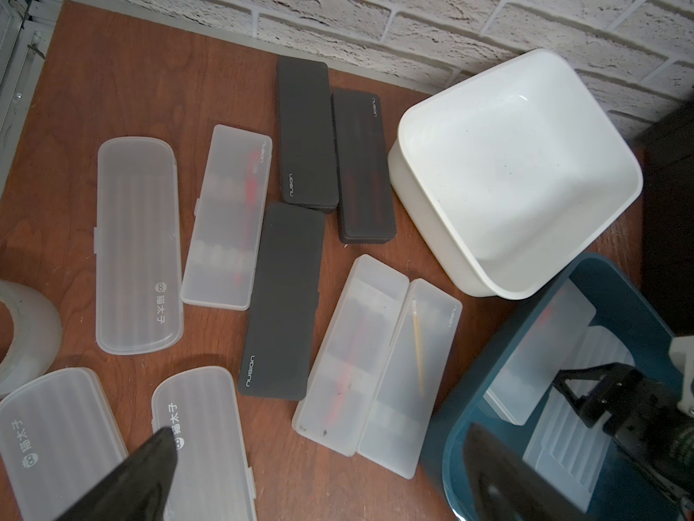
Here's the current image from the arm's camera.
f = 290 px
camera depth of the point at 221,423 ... 27 centimetres
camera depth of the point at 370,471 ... 32 centimetres
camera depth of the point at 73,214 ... 28 centimetres
